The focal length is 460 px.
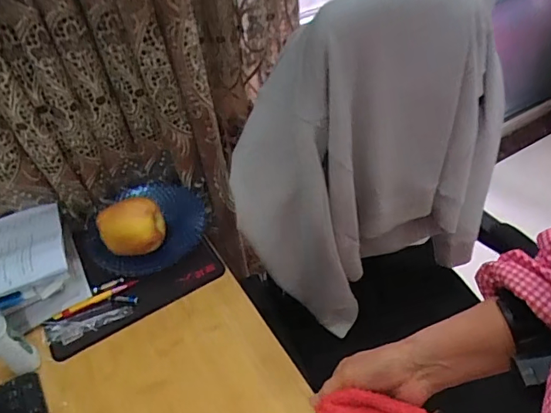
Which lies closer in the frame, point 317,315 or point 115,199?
point 115,199

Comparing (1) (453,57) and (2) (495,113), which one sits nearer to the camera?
(2) (495,113)

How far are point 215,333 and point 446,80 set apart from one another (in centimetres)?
58.3

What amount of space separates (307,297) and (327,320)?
0.084 meters

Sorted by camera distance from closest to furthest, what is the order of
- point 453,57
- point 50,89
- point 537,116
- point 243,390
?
point 243,390, point 50,89, point 453,57, point 537,116

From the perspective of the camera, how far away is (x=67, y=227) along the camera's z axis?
90.6 centimetres

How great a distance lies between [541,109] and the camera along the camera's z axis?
2.487 m

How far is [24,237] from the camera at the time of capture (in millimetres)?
818

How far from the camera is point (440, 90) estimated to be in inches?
31.23

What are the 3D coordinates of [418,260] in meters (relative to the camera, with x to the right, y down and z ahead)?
(0.349, 0.131, 1.102)

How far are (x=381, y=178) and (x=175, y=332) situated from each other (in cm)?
44.7

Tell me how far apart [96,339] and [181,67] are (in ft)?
1.517

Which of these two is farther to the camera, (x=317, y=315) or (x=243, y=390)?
(x=317, y=315)

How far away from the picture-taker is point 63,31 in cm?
68.6

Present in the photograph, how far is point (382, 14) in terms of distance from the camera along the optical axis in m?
0.785

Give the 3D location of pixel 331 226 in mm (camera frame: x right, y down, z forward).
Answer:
(110, 39, 888)

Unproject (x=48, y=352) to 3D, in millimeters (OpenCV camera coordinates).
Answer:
(-352, 228, 729)

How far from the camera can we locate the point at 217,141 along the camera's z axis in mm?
893

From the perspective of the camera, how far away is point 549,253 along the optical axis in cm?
39.8

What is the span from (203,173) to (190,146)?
6.9 cm

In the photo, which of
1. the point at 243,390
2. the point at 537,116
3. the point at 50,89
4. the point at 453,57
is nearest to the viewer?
the point at 243,390

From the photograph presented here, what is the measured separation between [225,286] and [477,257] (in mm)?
650

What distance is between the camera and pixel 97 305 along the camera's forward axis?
2.570 ft
